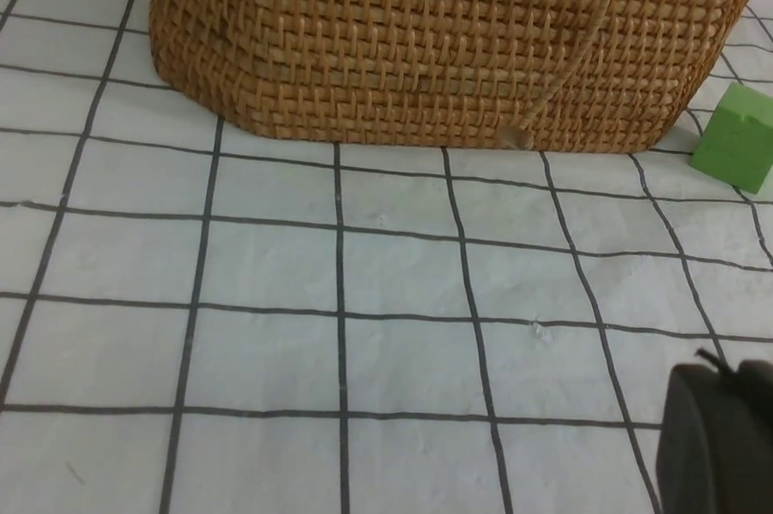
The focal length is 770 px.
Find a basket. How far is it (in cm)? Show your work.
Location: (454, 26)
Edges: (149, 29), (731, 29)
Span in the image = 731 - 149 = 582 px
Actual span ≈ 25.3 cm
Distance = focal length · actual span / span in the image = 770 · 25.3 / 582 = 33.5 cm
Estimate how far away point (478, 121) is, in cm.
34.1
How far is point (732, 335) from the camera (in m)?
0.305
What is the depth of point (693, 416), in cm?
10.0
